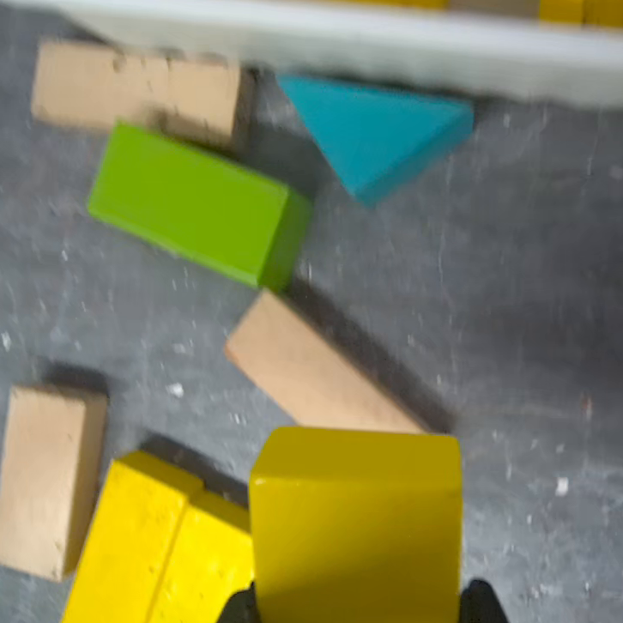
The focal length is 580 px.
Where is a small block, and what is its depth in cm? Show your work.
Position in the image: (54, 420)
Edges: (34, 574), (60, 389)
Size in the image = √((60 - 34)² + (574 - 389)²) = 187 px
Actual size ≈ 6.1 cm
Distance from the camera = focal length · actual size / size in the image = 580 · 6.1 / 187 = 18.9 cm
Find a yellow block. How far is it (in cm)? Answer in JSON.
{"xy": [357, 499], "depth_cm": 7.9}
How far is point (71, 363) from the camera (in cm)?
21.3
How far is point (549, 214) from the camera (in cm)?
18.3
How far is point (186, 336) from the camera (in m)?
0.205
